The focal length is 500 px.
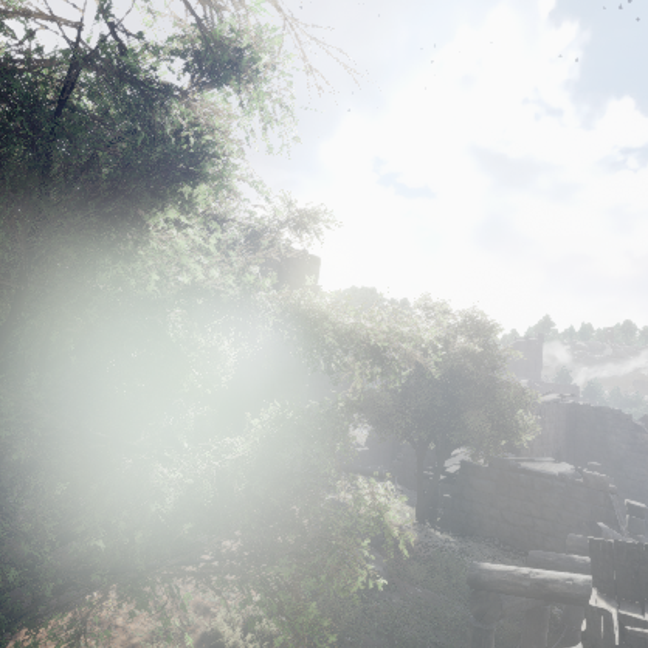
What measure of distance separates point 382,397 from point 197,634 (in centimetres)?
903

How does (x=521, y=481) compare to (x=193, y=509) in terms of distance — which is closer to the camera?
(x=193, y=509)

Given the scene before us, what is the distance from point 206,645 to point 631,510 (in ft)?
49.6

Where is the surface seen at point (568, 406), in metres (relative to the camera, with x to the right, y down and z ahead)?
(15.81, 5.39, 33.92)

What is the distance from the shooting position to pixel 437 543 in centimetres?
1535

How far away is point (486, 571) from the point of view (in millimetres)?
8569

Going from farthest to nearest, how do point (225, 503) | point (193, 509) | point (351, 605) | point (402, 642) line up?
point (351, 605) > point (402, 642) > point (225, 503) > point (193, 509)

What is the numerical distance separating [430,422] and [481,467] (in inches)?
119

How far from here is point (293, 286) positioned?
70.6ft

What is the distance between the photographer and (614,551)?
662 centimetres

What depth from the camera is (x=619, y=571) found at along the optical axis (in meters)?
6.57

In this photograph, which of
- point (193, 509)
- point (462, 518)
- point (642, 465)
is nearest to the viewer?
point (193, 509)

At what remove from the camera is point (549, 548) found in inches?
624

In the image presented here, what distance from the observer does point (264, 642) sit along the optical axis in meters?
8.00

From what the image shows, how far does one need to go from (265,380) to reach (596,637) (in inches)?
645

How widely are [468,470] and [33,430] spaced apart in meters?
16.7

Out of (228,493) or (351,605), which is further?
(351,605)

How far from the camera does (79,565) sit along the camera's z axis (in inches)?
151

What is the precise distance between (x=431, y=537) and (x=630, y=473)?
22112 millimetres

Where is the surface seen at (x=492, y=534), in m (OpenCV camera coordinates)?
(5.41, 6.85, 16.93)

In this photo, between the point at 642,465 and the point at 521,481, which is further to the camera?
the point at 642,465

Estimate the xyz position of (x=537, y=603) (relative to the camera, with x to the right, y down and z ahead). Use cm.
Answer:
(384, 510, 956)

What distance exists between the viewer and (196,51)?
332 centimetres
